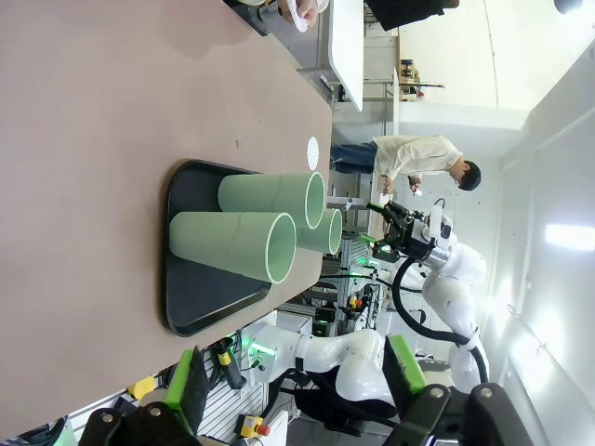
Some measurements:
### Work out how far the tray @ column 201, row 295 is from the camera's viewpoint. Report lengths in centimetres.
Somewhere near 52.3 centimetres.

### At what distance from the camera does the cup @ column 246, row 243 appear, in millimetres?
Around 375 millimetres.

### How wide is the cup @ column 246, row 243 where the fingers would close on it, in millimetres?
71 millimetres wide.

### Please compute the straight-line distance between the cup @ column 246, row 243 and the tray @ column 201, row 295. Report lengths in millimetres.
They're about 199 millimetres apart.

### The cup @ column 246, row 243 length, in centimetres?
Roughly 17.0 centimetres at its longest.

